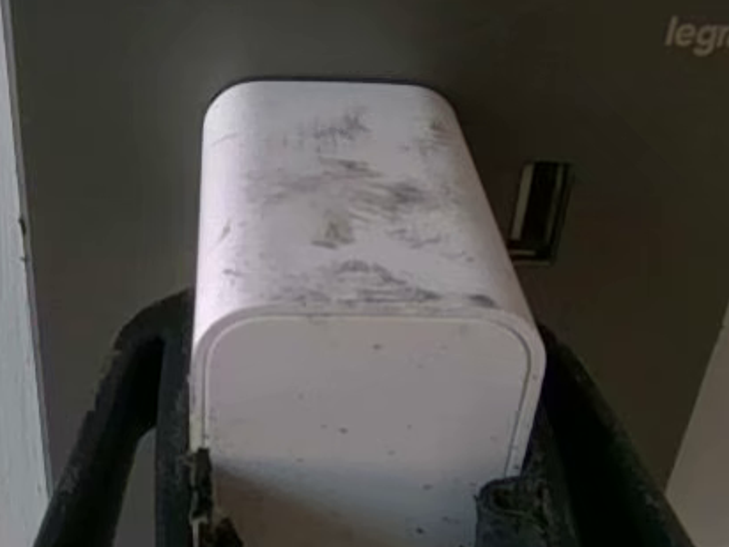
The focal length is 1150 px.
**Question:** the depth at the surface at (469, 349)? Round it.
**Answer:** 10 centimeters

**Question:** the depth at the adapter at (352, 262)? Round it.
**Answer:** 10 centimeters

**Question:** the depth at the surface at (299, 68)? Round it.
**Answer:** 13 centimeters

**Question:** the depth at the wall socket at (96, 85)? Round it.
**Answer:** 13 centimeters

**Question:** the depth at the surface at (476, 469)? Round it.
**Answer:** 10 centimeters

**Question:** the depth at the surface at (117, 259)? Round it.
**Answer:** 14 centimeters

